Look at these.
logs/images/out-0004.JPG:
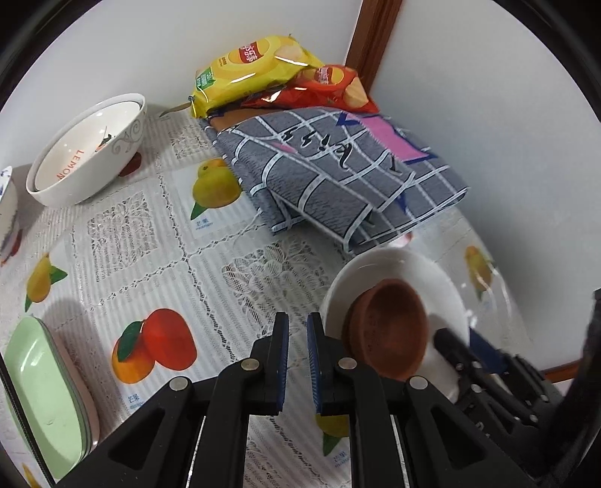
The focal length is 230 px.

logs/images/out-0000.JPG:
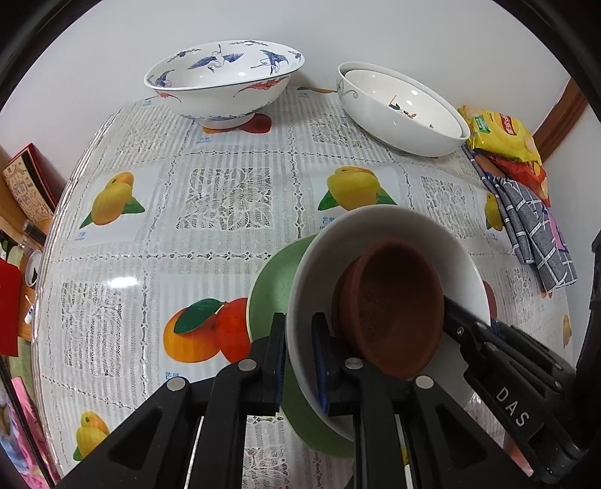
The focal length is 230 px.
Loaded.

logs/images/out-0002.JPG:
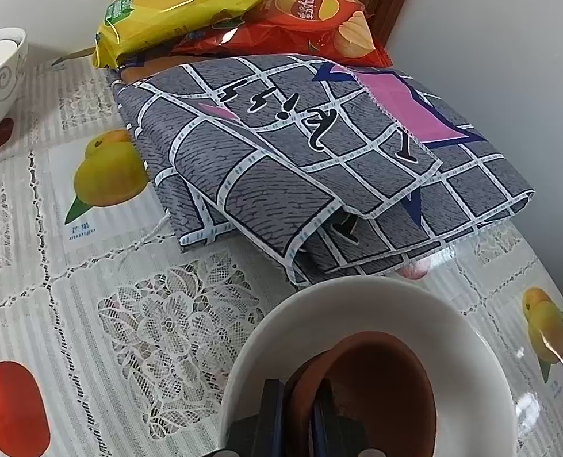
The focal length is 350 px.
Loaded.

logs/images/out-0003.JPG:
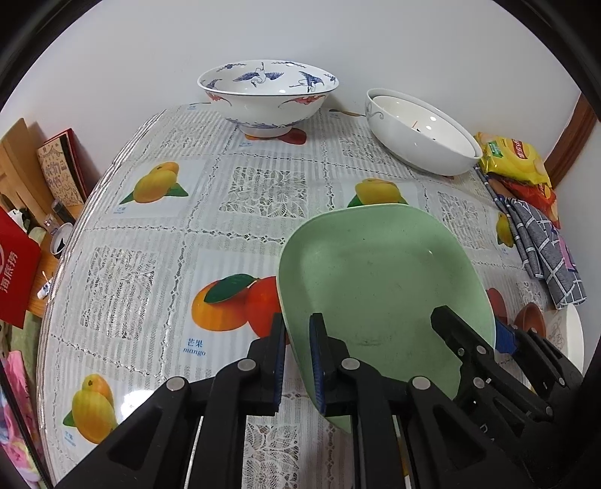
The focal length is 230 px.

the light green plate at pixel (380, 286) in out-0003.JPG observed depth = 15 cm
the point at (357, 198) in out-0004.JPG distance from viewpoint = 16 cm
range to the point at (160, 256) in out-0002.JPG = 18 cm
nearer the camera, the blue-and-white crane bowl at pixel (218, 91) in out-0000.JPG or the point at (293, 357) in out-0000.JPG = The point at (293, 357) in out-0000.JPG
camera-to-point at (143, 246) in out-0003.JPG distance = 18 cm
